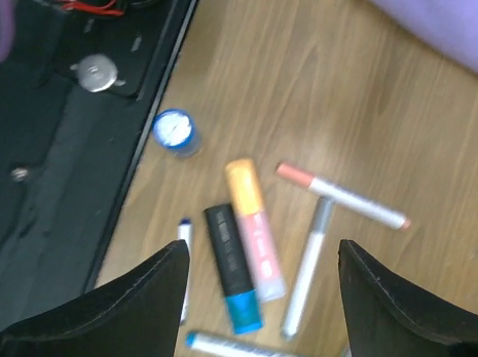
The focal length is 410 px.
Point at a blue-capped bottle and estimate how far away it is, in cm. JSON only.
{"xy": [175, 130], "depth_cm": 27.5}
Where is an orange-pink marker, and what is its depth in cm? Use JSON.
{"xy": [257, 228], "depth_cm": 32.6}
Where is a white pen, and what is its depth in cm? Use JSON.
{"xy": [303, 268], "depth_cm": 33.7}
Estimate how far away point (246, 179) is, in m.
0.32
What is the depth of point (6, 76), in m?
0.32
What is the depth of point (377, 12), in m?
0.35
